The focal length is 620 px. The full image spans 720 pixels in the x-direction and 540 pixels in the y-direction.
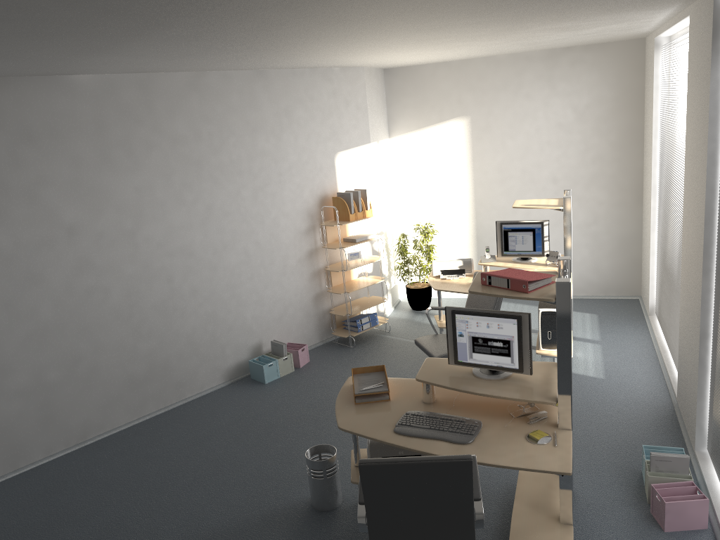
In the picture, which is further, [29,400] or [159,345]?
[159,345]

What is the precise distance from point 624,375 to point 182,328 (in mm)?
4049

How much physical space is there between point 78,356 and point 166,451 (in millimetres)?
1089

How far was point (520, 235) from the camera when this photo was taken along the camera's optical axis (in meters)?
6.21

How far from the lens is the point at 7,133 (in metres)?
4.62

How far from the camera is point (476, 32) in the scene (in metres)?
4.67

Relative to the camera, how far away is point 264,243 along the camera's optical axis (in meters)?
6.37

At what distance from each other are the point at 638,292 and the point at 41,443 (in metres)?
6.56

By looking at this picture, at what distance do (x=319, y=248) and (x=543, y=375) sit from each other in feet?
12.0

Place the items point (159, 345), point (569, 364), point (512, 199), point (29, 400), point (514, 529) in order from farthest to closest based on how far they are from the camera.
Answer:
1. point (512, 199)
2. point (159, 345)
3. point (29, 400)
4. point (514, 529)
5. point (569, 364)

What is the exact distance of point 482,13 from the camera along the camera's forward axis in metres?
3.65

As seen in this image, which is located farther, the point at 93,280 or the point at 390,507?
the point at 93,280

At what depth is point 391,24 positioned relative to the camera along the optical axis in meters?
3.75

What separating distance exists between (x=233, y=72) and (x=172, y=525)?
3986 mm

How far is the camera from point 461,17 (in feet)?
12.3

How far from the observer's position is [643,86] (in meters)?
6.96

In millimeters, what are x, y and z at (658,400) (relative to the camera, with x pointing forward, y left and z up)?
(5086, -2435, -1064)

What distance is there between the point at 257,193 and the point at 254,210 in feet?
0.56

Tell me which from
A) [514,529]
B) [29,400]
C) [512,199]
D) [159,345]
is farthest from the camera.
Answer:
[512,199]

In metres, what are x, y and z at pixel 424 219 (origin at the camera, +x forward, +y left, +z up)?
(8.15, -0.84, 0.66)

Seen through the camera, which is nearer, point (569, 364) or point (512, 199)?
point (569, 364)

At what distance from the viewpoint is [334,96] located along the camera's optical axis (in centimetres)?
681

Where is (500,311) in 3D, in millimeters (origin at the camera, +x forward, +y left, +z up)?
(3602, -814, -242)
